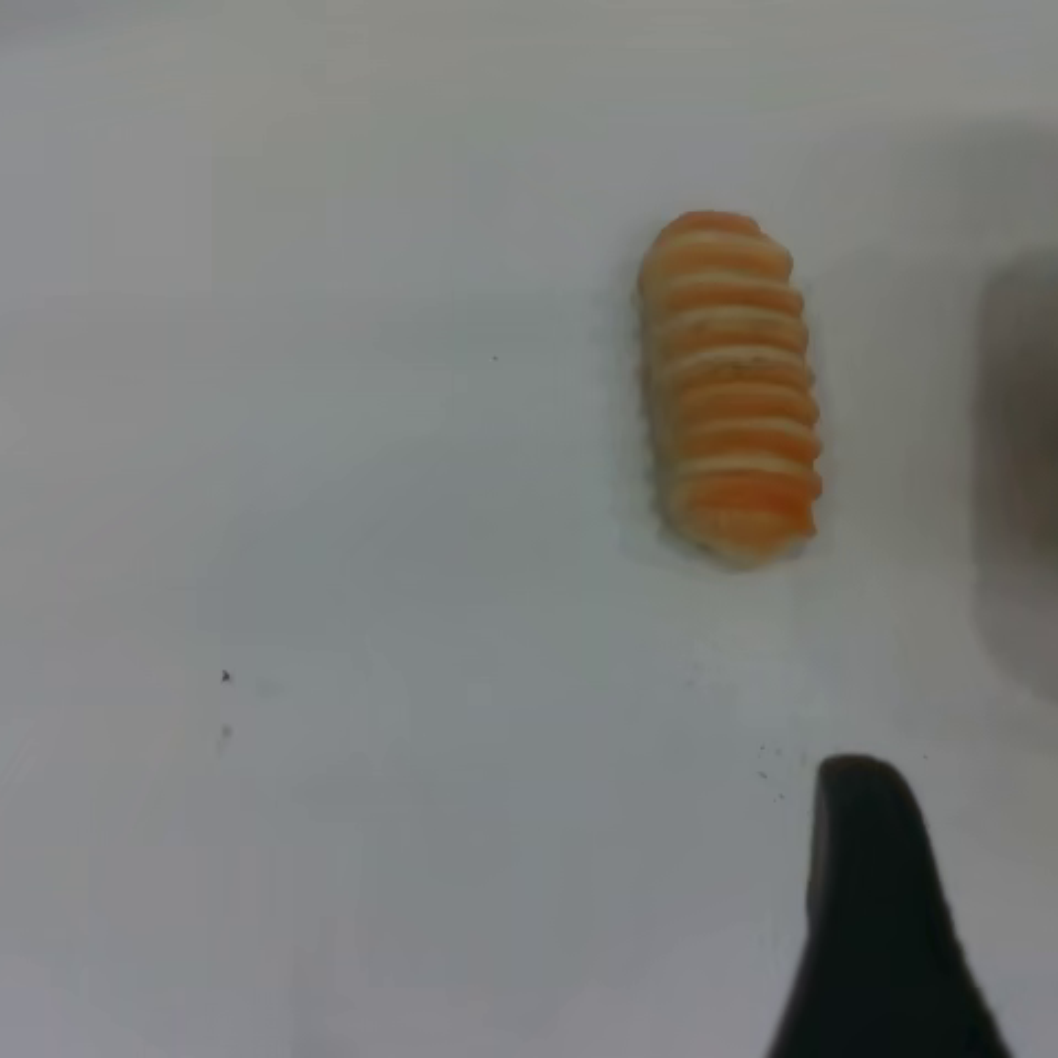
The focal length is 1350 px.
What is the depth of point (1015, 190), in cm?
58.9
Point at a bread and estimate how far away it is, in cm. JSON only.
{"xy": [728, 373], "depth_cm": 49.9}
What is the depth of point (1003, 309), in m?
0.565
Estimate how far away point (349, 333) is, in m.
0.535
